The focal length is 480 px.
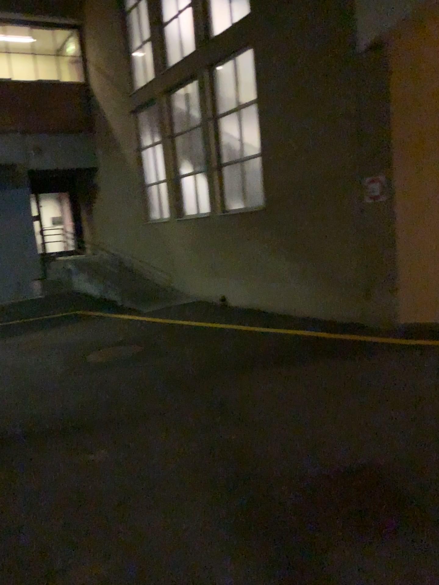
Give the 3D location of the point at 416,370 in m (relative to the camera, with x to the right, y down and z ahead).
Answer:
(1.88, 0.80, 4.61)

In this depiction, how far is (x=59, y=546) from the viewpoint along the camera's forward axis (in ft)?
8.14

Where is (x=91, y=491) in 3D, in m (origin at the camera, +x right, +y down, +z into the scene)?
(-0.79, 1.28, 3.01)

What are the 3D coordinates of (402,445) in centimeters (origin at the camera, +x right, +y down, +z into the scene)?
(122, 106, 321)

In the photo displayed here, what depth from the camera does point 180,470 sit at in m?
3.14

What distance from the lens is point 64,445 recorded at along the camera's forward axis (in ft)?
12.4

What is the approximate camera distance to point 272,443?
3418 millimetres

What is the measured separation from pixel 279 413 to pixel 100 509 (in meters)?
1.66

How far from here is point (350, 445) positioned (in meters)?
3.27

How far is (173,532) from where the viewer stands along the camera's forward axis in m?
2.49

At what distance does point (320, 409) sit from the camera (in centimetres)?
393

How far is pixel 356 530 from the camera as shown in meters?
2.38

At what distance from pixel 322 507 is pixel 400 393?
1.81m

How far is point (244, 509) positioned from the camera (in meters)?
2.63
